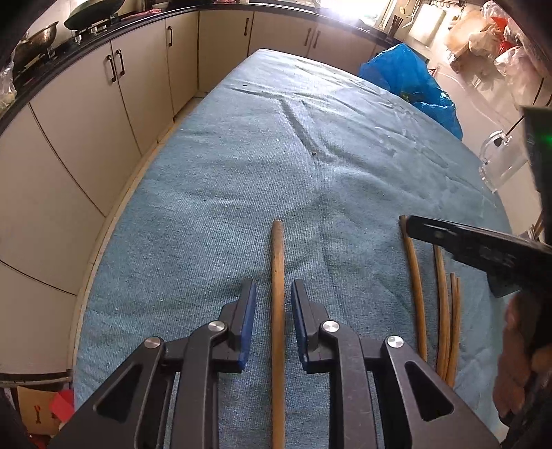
Query: What distance separates the spot at 299,260 from the camera (inches)?
Result: 5.6
Query: depth from camera for the spot at 372,144
Answer in inches.
Result: 8.9
Query: The spot at 223,197 or the spot at 421,156, farther from camera?
Result: spot at 421,156
Query: What's the distance to the spot at 332,227 from the camera position (inches)?
Result: 6.3
Query: In the actual world, the spot at 115,256 is how far from the spot at 299,260 (inches)?
Result: 5.0
Query: Looking at this photo, what's the depth of the spot at 217,186 (inches)?
Result: 6.1
